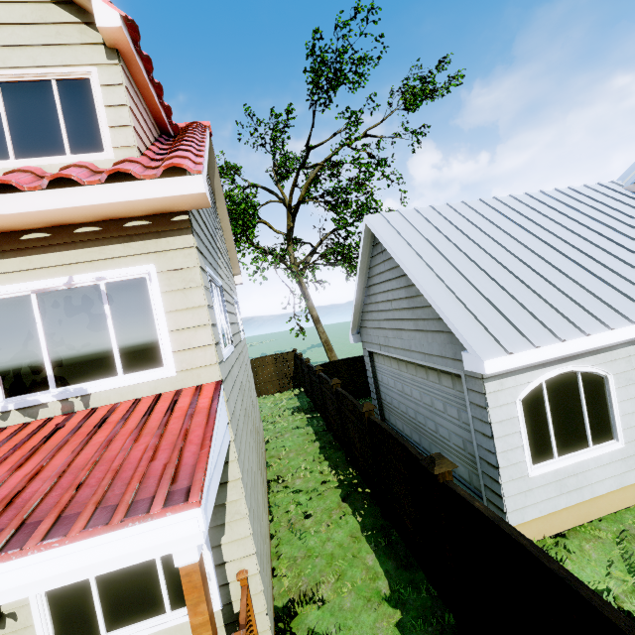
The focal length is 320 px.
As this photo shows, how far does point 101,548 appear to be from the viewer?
195cm

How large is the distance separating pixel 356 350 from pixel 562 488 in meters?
27.2

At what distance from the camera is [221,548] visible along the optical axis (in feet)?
13.2

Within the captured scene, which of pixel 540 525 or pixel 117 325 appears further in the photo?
pixel 540 525

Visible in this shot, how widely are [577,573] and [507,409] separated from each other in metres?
2.49

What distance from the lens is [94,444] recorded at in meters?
2.97

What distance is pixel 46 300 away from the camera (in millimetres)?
3738

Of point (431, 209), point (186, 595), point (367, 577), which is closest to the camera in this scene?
point (186, 595)

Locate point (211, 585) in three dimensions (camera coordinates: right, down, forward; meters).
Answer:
(-1.33, 3.37, 3.99)

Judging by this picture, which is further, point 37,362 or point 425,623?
point 425,623

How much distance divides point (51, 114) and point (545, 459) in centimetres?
870

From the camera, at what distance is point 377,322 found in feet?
30.5

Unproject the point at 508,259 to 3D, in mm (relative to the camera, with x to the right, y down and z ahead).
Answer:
(3917, -1190, 6512)

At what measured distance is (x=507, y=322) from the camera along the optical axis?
204 inches

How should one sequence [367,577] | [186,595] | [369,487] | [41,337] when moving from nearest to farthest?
[186,595] < [41,337] < [367,577] < [369,487]

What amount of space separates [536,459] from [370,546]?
131 inches

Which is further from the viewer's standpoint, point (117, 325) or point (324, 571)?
point (324, 571)

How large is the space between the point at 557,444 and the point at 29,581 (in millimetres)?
6869

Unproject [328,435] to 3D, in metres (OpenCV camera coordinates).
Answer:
(0.41, 4.28, 11.55)

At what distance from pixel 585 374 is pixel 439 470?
3799mm

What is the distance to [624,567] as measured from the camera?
474cm

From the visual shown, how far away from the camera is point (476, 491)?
6.14 metres

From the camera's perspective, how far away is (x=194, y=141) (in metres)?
4.86
